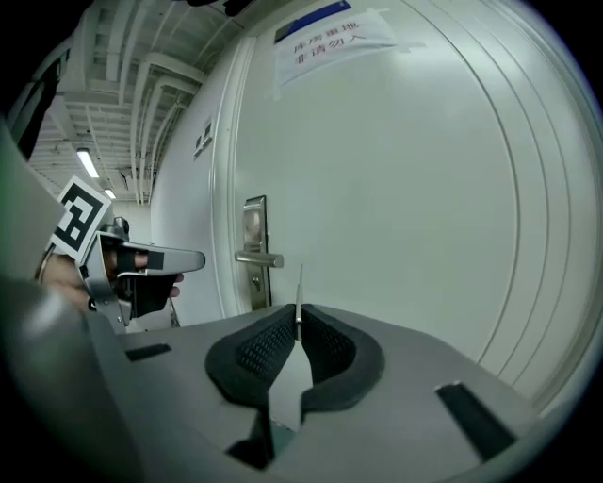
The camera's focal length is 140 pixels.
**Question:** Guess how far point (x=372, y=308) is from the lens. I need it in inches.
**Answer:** 7.8 in from the camera.

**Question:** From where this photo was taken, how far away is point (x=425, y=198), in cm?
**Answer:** Roughly 15.0 cm.

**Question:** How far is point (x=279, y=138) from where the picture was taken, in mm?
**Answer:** I'd say 273 mm.

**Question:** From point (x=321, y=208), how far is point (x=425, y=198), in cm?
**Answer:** Somewhere around 15.5 cm.

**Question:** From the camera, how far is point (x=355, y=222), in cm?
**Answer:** Depth: 20.6 cm.

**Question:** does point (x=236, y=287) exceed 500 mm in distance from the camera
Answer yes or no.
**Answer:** no

